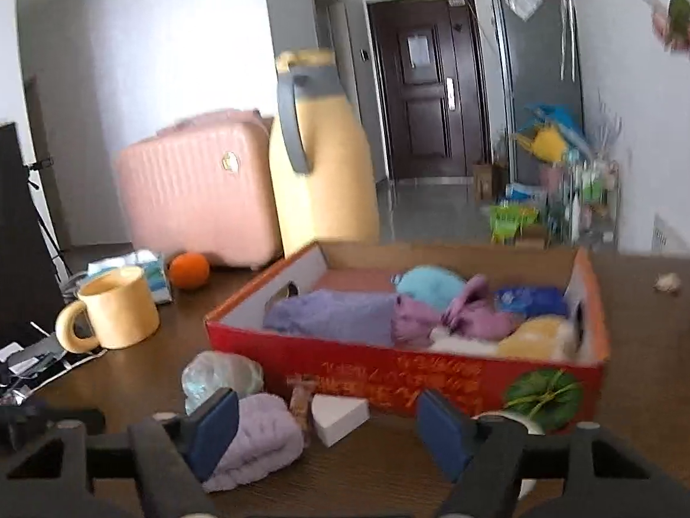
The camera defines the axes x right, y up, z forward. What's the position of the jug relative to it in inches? (-0.3, 6.2, 20.7)
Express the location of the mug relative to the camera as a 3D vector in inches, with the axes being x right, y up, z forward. (-10.2, -0.8, 19.4)
